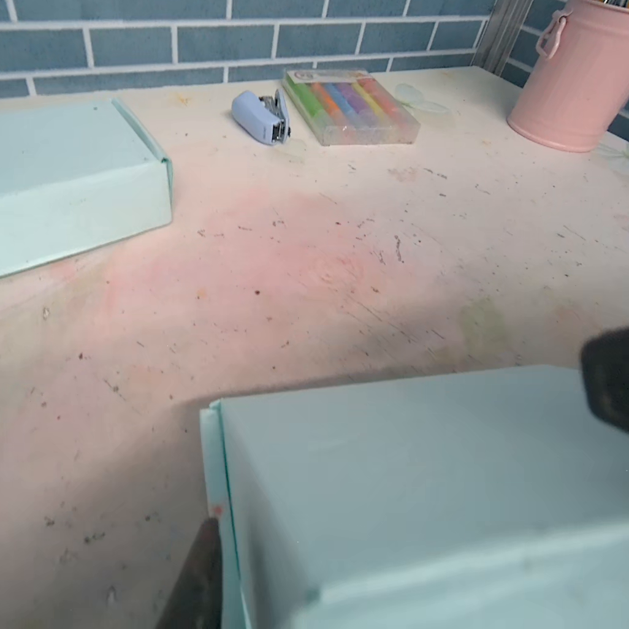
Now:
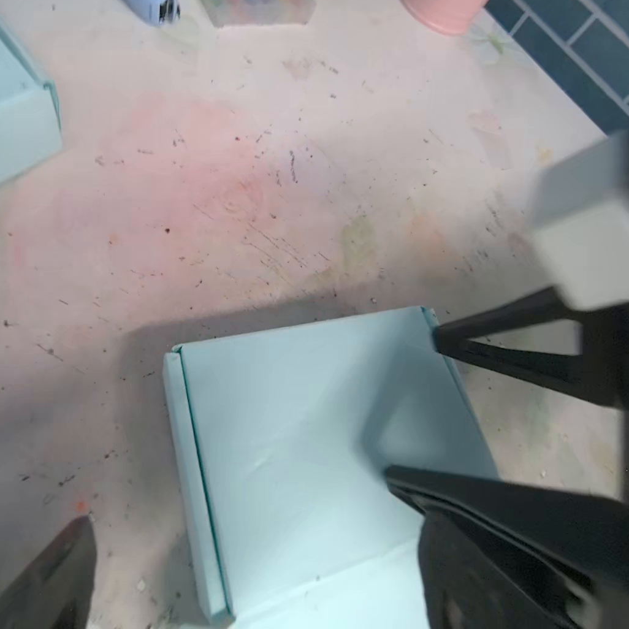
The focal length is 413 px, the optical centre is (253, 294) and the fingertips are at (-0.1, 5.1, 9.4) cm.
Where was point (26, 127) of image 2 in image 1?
[140, 194]
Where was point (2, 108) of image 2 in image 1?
[124, 173]
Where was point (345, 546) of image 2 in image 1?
out of view
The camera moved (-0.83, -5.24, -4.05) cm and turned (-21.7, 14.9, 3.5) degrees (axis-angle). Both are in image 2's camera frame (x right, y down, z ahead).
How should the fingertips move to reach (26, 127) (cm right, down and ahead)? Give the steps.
In image 1: (140, 194)
Lens distortion: small
Corrected for the turn = (140, 194) rotated by (21.7, -14.9, -3.5) degrees = (-42, -14)
Parallax in y = -14 - 127 = -141 px
Pixels from centre = -14 - 294 = -308 px
Depth = (focal length * move down - pixels from centre * move ahead) / parallax = (413 * (-5.24) - (-308) * (-4.05)) / (-141) = (-2164.12 - 1247.4) / (-141) = -3411.52 / (-141) = 24.2 cm
Right of the camera ~ -13.3 cm
Down from the camera ~ -9.2 cm
From the fingertips = (right, down, depth) - fingertips = (-13.3, -9.2, 24.2) - (-0.1, 5.1, 9.4) = (-13.2, -14.3, 14.8) cm
Between the fingers? no
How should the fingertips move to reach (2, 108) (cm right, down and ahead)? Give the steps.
In image 1: (124, 173)
Lens distortion: small
Corrected for the turn = (124, 173) rotated by (21.7, -14.9, -3.5) degrees = (-76, -51)
Parallax in y = -51 - 108 = -159 px
Pixels from centre = -51 - 294 = -345 px
Depth = (focal length * move down - pixels from centre * move ahead) / parallax = (413 * (-5.24) - (-345) * (-4.05)) / (-159) = (-2164.12 - 1397.25) / (-159) = -3561.37 / (-159) = 22.4 cm
Right of the camera ~ -13.6 cm
Down from the camera ~ -9.5 cm
From the fingertips = (right, down, depth) - fingertips = (-13.6, -9.5, 22.4) - (-0.1, 5.1, 9.4) = (-13.5, -14.6, 13.0) cm
Between the fingers? no
